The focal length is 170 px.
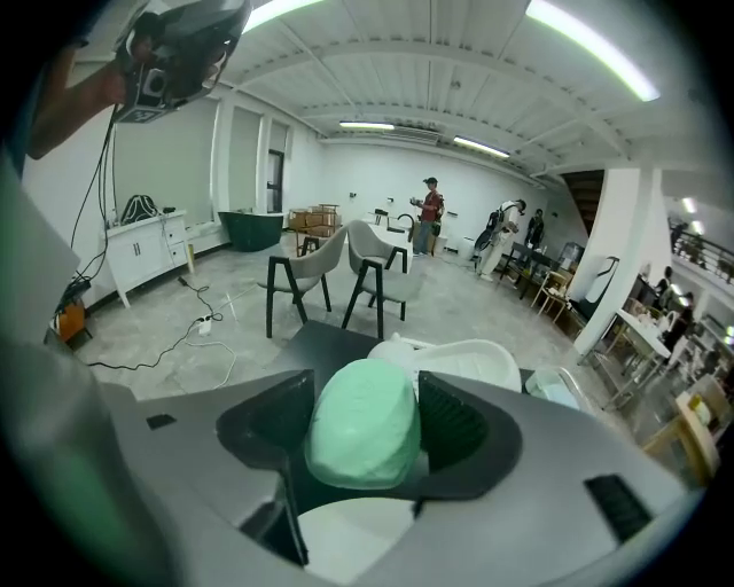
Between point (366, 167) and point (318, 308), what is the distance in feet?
14.883

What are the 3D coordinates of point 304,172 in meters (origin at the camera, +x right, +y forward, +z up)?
(-1.726, 3.876, 3.091)

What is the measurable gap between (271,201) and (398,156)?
137.65 inches

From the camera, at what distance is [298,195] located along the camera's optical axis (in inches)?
157.91

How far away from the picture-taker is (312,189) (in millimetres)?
4475

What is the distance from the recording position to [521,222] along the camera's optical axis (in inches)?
150.95

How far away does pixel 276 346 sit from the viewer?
107.2cm

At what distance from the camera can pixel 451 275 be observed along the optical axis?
296.6cm

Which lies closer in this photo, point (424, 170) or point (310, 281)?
point (310, 281)

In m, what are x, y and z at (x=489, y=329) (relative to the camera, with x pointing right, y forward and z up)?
(1.326, 1.650, -0.453)

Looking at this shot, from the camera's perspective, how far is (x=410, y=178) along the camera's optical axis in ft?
13.561

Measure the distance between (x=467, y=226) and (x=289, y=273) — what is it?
196.11 inches

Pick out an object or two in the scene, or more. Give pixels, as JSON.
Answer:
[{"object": "dish", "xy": [458, 364]}]

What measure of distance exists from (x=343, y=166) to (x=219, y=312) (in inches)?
195.03

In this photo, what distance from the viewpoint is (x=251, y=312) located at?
4.300 ft

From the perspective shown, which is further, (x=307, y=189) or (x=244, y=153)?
(x=307, y=189)

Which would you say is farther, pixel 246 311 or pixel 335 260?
pixel 246 311

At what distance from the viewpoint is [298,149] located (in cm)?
332.5
